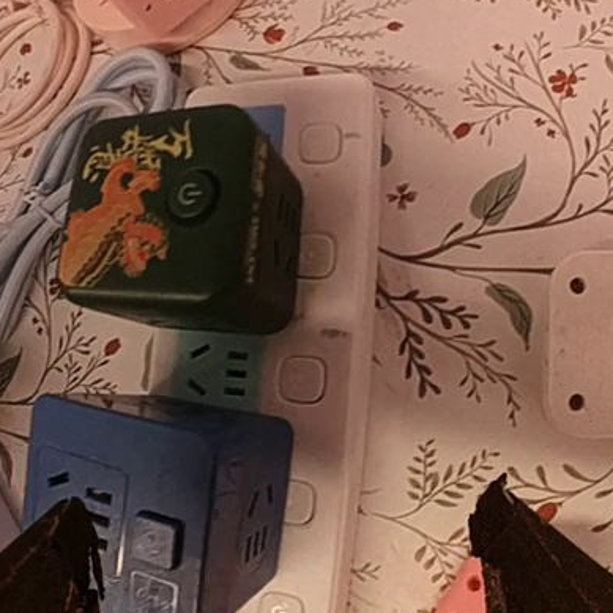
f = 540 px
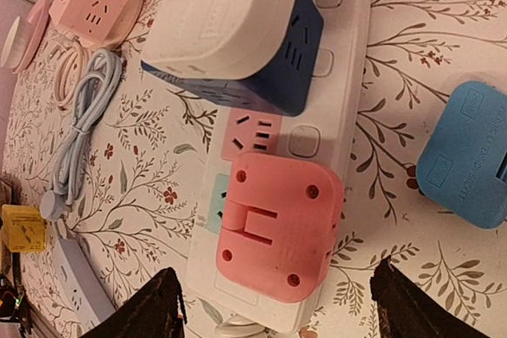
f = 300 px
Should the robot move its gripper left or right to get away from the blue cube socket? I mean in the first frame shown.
right
